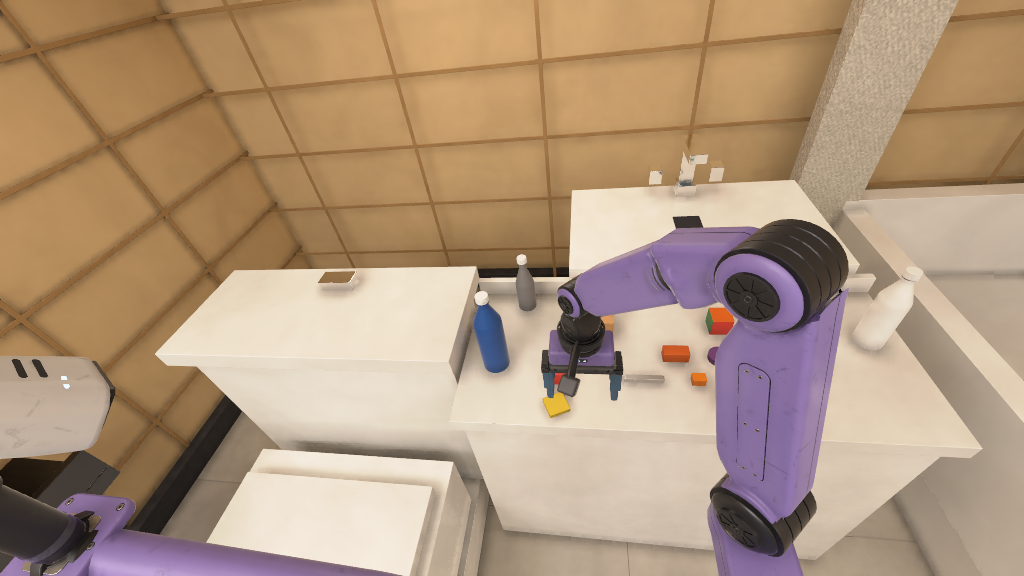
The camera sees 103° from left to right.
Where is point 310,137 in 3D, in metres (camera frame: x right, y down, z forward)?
(-0.989, -0.739, 2.026)

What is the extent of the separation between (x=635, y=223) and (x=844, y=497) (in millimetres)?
884

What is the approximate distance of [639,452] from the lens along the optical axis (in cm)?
98.5

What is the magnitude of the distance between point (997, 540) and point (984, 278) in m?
1.287

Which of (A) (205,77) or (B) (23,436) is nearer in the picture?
(B) (23,436)

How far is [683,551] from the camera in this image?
1371mm

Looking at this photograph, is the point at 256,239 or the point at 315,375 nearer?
the point at 315,375

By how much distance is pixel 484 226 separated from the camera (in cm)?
225.6

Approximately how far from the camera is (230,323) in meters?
1.127

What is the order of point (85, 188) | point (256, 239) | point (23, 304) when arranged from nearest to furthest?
point (23, 304)
point (85, 188)
point (256, 239)

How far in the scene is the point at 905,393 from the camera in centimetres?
87.3

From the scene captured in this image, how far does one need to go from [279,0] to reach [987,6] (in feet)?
8.187

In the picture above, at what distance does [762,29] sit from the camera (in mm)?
1510

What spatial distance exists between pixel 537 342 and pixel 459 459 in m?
0.554

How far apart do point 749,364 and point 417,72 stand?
173.9 cm

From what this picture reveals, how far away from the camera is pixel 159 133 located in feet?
5.557

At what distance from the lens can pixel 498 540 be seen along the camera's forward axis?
1.463m

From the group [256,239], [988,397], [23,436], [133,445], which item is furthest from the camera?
[256,239]

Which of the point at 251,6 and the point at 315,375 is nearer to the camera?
the point at 315,375

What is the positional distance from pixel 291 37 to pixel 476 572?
2185 mm

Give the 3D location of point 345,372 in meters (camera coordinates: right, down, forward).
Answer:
(-0.441, 0.224, 1.093)

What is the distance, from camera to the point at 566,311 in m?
0.550

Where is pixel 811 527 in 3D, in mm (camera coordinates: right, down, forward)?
(834, 667, 1149)
